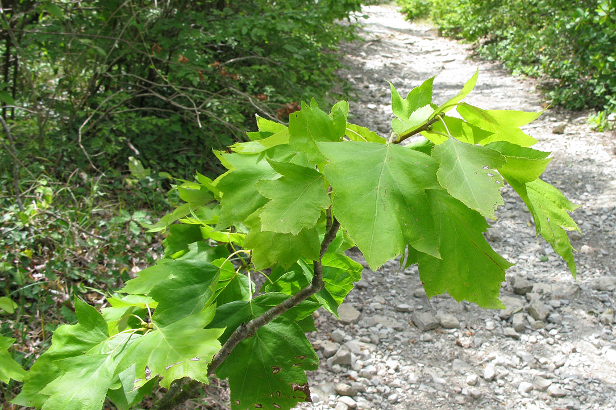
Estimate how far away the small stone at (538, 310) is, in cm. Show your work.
Endpoints: (529, 304), (548, 316)
Actual span ≈ 15.8 cm
Span in pixels = √((548 - 529)² + (316 - 304)²) = 22 px
Focal length ≈ 490 px
Depth = focal length × actual span / span in pixels = 490 × 15.8 / 22 = 351.9 cm
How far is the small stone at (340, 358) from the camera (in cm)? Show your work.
Endpoints: (326, 360), (351, 360)
Actual span ≈ 15.2 cm
Span in pixels = 351 - 326 = 25 px
Depth = focal length × actual span / span in pixels = 490 × 15.2 / 25 = 297.9 cm
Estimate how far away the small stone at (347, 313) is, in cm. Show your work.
Endpoints: (338, 313), (360, 313)
Actual span ≈ 15.8 cm
Span in pixels = 360 - 338 = 22 px
Depth = focal length × actual span / span in pixels = 490 × 15.8 / 22 = 351.9 cm
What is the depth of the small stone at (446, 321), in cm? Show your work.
Endpoints: (438, 319), (459, 323)
Actual span ≈ 15.0 cm
Span in pixels = √((459 - 438)² + (323 - 319)²) = 21 px
Depth = focal length × actual span / span in pixels = 490 × 15.0 / 21 = 350.0 cm
